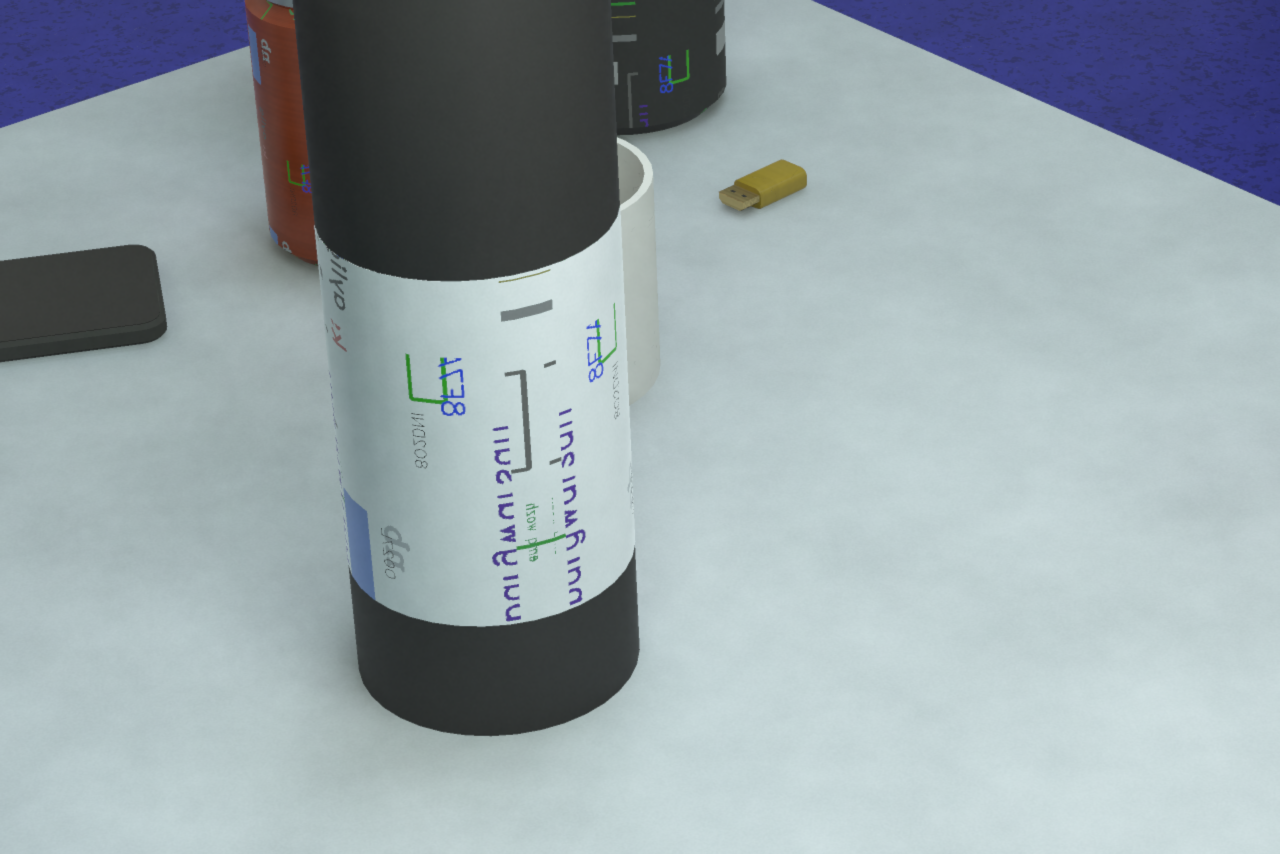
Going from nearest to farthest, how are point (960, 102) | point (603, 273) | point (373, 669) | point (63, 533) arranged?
point (603, 273), point (373, 669), point (63, 533), point (960, 102)

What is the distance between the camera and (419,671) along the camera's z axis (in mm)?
960

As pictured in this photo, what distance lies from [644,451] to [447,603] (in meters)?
0.178

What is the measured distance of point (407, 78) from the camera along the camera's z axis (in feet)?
2.809

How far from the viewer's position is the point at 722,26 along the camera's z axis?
1.326 m

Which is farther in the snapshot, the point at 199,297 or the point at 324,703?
the point at 199,297

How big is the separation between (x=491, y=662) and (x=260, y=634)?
100 mm

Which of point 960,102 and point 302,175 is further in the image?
point 960,102

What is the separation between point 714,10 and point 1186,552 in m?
0.376

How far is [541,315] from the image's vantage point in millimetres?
898

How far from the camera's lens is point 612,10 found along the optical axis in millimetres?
1287

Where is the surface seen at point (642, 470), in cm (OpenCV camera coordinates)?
(0.1, 1.5, 109.4)

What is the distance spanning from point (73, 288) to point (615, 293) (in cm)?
35.0

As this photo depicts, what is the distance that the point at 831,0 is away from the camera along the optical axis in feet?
10.181

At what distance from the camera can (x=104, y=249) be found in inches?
48.51

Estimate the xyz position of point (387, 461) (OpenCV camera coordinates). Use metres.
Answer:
(-0.073, 0.010, 0.925)

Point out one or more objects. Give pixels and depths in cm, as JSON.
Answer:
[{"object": "plug", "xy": [765, 186], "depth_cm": 125.6}]

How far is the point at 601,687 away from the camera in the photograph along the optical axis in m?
0.974
